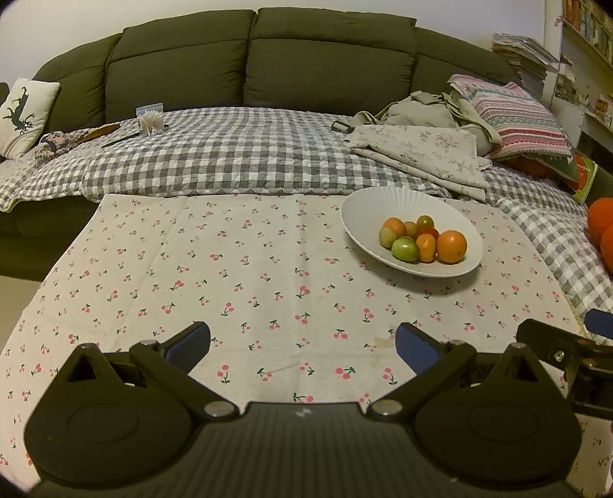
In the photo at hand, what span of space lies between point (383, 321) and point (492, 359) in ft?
0.736

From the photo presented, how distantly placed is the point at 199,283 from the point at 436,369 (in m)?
0.304

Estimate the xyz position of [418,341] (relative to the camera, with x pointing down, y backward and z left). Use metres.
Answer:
(0.035, -0.109, -0.049)

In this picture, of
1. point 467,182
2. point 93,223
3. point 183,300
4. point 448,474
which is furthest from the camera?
point 467,182

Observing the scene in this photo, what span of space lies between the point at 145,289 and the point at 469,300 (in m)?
0.411

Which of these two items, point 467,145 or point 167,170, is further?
point 467,145

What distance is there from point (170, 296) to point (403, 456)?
319mm

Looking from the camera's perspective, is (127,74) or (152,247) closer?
(152,247)

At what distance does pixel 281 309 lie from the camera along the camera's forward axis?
11.99 inches

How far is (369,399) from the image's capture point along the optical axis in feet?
0.745

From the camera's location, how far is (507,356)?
72 millimetres

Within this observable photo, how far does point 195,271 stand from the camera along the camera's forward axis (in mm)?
345

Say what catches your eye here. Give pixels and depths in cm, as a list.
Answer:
- cherry-print cloth (230, 276): 34.1 cm

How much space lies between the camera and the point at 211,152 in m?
0.493

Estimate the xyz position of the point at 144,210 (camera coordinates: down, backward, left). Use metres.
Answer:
(-0.085, -0.449, 0.282)

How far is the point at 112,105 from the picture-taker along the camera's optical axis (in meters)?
0.821

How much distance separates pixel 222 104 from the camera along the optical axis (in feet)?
2.823

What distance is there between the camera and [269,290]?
1.064 ft
